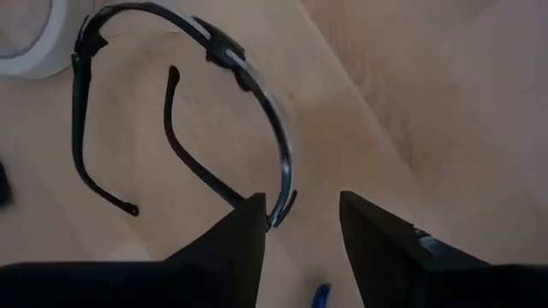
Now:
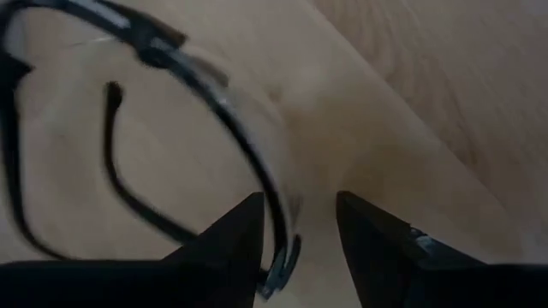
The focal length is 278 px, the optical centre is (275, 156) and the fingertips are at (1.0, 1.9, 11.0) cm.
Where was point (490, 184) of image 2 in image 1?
[420, 178]
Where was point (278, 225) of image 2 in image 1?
[285, 187]
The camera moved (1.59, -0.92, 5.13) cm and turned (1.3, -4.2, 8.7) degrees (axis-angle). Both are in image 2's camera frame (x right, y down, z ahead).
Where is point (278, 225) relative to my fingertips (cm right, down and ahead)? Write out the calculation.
Same point in image 1: (285, 187)
Lens distortion: small
With the camera's turn undone = (285, 187) rotated by (-1.3, 4.2, -8.7) degrees = (311, 190)
Disparity in y = 190 − 225 = -35 px
Pixels from centre = 190 − 156 = 34 px
Depth = (focal length × move down − pixels from centre × move ahead) ÷ disparity = (278 × (-0.92) − 34 × 5.13) ÷ (-35) = (-255.76 − 174.42) ÷ (-35) = -430.18 ÷ (-35) = 12.3 cm
Right of the camera = (x − centre x) × depth ÷ focal length = (278 − 275) × 12.3 ÷ 278 = 0.1 cm
Down from the camera = (y − centre y) × depth ÷ focal length = (225 − 156) × 12.3 ÷ 278 = 3.1 cm
From the fingertips = (right, down, depth) − fingertips = (0.1, 3.1, 12.3) − (1.0, 1.9, 11.0) = (-0.9, 1.2, 1.3) cm
If I closed now, would that point be between the fingertips? maybe
